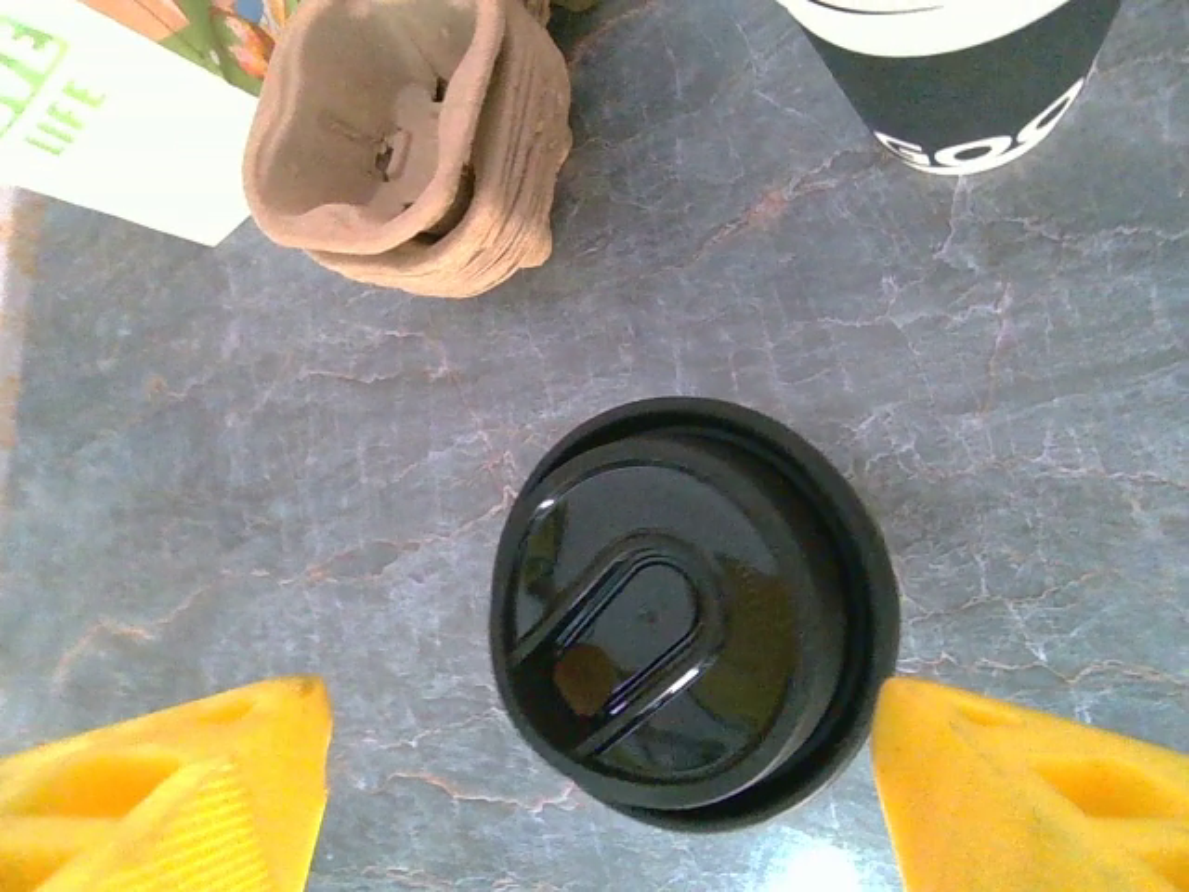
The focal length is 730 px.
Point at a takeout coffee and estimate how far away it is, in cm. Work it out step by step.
Pixel: (692, 610)
Edges: (609, 805), (776, 420)
Span in the image = √((776 - 609)² + (805 - 420)²) = 420 px
Actual span ≈ 8.3 cm
Distance from the camera = focal length · actual span / span in the image = 730 · 8.3 / 420 = 14.4 cm
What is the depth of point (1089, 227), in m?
0.212
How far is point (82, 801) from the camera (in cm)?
7.0
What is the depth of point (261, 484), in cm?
38.3
